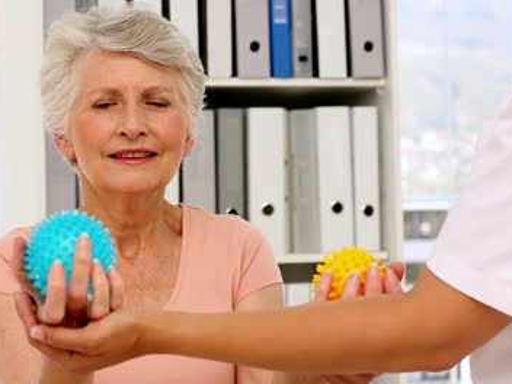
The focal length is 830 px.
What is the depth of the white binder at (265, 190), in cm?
224.2
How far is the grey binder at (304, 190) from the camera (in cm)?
228.7
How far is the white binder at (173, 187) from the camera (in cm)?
221.3
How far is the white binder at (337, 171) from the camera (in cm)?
226.6
